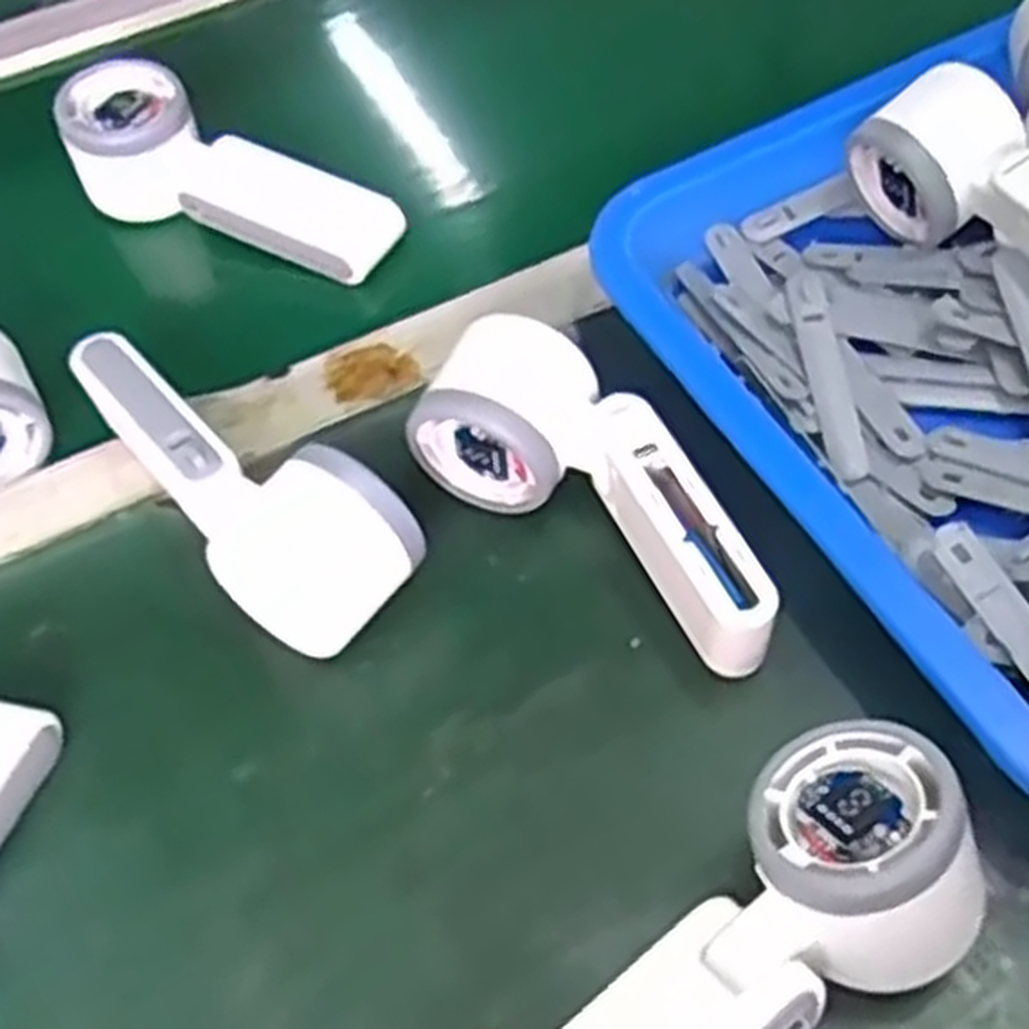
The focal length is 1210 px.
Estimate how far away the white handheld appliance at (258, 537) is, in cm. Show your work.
Edge pixels: (84, 337), (370, 621)
Actual span ≈ 14.8 cm
Span in pixels = √((370 - 84)² + (621 - 337)²) = 403 px
Depth = focal length × actual span / span in pixels = 1210 × 14.8 / 403 = 44.4 cm
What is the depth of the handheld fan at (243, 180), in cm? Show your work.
Edge pixels: (57, 91), (369, 274)
Actual span ≈ 16.5 cm
Span in pixels = √((369 - 57)² + (274 - 91)²) = 362 px
Depth = focal length × actual span / span in pixels = 1210 × 16.5 / 362 = 55.2 cm
